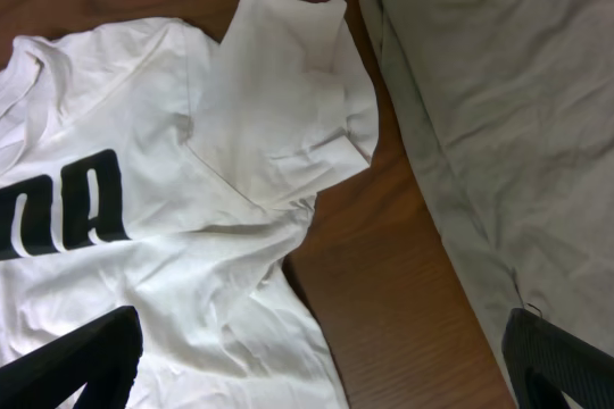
For the fingertips to be even with the sleeve at x=290, y=102, the arm must advance 23 cm.
Along the gripper's pointing direction, the flat olive-grey cloth at x=553, y=136 lies ahead of the fingertips by 21 cm.
For alignment with the flat olive-grey cloth at x=553, y=136, the direction of travel is right.
